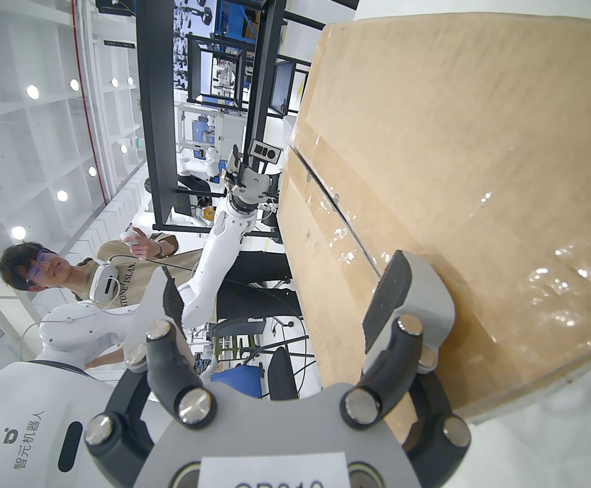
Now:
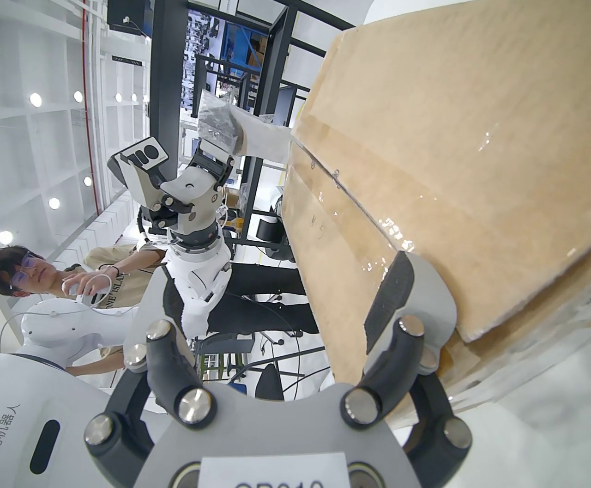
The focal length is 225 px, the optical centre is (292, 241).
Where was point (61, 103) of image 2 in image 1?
[58, 93]
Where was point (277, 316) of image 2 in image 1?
[282, 303]
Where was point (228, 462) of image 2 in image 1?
on the gripper
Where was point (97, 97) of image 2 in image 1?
[93, 84]
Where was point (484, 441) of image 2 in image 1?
[475, 445]
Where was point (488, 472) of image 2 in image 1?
[478, 474]
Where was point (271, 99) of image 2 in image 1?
[266, 85]
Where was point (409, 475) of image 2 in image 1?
on the gripper
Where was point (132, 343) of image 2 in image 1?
on the gripper
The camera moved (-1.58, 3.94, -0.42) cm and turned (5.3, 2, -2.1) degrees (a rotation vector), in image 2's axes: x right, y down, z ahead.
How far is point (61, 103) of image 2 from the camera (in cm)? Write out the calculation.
Match in image 1: (58, 93)
Lens distortion: too large to triangulate
Estimated depth ≈ 328.8 cm
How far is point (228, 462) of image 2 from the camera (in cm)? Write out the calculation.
Match in image 1: it moves with the camera, so can't triangulate
Estimated depth ≈ 4.6 cm
